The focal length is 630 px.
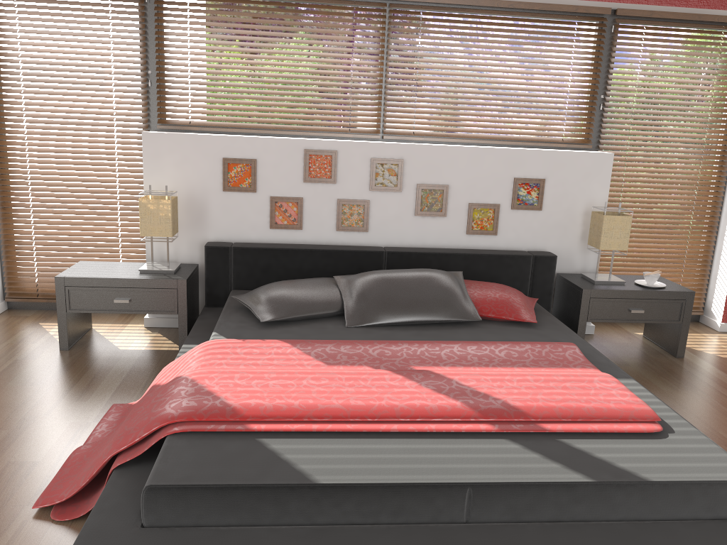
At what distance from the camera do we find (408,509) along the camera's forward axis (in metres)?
1.81

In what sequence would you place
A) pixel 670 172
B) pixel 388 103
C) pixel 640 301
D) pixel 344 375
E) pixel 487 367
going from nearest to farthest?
1. pixel 344 375
2. pixel 487 367
3. pixel 640 301
4. pixel 388 103
5. pixel 670 172

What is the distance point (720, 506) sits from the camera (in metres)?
1.91

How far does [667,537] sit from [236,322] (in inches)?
82.1

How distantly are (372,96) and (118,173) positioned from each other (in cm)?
170

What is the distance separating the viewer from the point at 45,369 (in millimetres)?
3243

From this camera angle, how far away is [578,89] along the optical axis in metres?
4.20

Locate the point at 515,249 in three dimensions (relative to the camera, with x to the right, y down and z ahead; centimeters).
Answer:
(98, -15, 407)

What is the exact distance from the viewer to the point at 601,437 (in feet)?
7.01

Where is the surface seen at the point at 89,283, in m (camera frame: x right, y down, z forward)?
(-1.50, 0.06, 3.43)

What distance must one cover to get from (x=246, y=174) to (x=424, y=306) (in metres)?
1.40

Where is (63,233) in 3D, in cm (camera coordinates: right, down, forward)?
(-194, -25, 406)

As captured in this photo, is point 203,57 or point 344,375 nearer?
point 344,375

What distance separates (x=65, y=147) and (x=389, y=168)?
2025 mm

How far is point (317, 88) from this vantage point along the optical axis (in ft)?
13.1

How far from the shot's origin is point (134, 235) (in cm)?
411

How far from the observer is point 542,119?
4150 millimetres

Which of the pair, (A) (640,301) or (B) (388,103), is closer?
(A) (640,301)

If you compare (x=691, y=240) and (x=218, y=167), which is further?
(x=691, y=240)

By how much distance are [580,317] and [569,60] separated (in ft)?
5.63

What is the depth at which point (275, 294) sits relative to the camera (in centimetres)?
324

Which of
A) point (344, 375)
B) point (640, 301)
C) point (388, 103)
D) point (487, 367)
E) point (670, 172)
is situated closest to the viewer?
point (344, 375)

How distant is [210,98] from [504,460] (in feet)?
9.74
